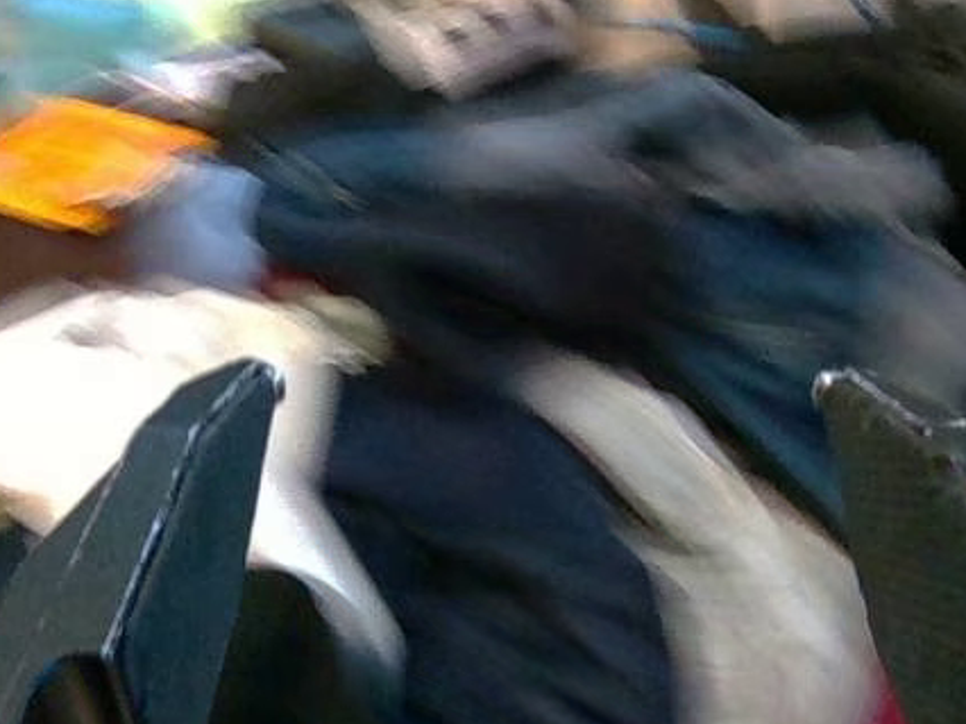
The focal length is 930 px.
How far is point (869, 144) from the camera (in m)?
0.364
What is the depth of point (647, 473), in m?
0.277
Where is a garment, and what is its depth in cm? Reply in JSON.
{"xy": [536, 709], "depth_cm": 22.3}
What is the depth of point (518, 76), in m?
0.342
